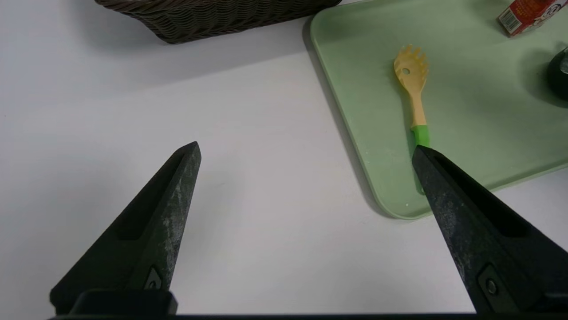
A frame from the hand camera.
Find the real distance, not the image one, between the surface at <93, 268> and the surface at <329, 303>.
24.9 cm

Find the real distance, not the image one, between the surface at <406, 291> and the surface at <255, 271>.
15.0 cm

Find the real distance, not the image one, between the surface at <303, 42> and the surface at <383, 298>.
29.8 cm

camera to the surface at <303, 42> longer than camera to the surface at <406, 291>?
yes

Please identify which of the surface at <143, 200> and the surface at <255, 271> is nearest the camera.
the surface at <143, 200>

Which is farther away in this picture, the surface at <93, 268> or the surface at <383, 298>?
the surface at <383, 298>

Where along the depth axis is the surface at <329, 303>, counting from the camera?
27.2 cm

